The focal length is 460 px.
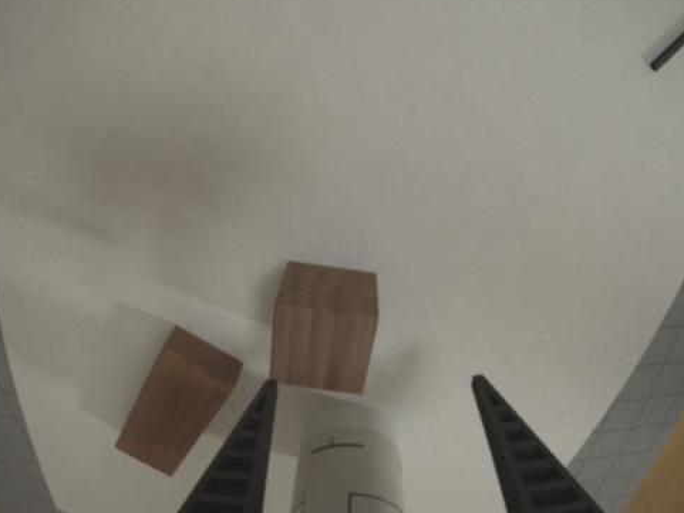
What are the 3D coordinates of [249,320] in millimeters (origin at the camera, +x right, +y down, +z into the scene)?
(-39, 27, 194)

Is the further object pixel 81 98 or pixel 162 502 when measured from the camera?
pixel 162 502

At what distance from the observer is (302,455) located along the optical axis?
198 millimetres

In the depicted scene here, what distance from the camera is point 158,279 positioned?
18.7cm

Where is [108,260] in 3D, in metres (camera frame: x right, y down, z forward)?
(-0.101, 0.002, 0.185)

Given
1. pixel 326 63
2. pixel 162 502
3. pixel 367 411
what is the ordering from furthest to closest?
pixel 162 502 > pixel 367 411 > pixel 326 63

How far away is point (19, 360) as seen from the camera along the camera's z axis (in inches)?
8.49

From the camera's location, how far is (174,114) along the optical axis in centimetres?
15.7

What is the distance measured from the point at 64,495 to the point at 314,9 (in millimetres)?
357

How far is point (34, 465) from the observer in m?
0.26

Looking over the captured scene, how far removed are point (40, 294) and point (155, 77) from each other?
124mm

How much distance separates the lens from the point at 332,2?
0.455 ft

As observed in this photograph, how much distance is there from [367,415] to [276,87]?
14.8 cm

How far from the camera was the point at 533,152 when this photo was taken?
6.22 inches

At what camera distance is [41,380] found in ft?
0.72

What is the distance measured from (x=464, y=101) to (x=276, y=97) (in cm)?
6.5
